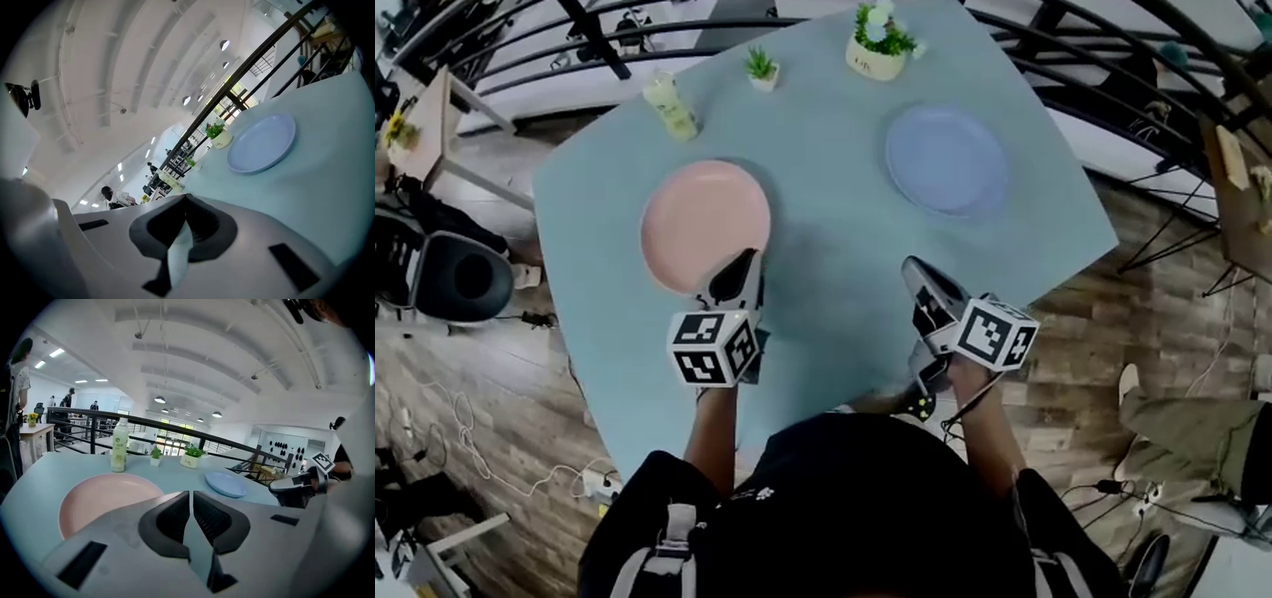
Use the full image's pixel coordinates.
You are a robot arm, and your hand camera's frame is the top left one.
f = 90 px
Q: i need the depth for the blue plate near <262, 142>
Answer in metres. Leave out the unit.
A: 0.25
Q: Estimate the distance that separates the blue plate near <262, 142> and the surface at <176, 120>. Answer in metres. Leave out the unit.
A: 5.37
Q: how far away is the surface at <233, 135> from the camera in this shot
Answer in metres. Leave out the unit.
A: 0.50
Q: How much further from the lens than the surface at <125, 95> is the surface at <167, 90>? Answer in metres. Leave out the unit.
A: 1.49
